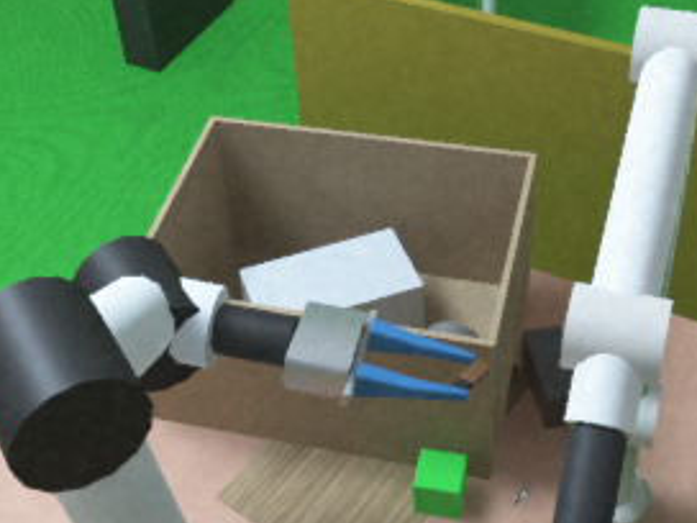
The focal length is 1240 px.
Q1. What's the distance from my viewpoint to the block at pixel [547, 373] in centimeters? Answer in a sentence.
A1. From the viewpoint of this photo, the block at pixel [547, 373] is 141 cm away.

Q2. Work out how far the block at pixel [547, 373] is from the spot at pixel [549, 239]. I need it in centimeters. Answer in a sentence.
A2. The distance of the block at pixel [547, 373] from the spot at pixel [549, 239] is about 50 cm.

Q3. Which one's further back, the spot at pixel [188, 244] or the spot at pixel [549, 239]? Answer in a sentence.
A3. Given the spot at pixel [188, 244] and the spot at pixel [549, 239], the farther one from the lens is the spot at pixel [549, 239].

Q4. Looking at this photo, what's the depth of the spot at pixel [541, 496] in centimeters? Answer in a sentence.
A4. The range from the camera to the spot at pixel [541, 496] is 136 cm.

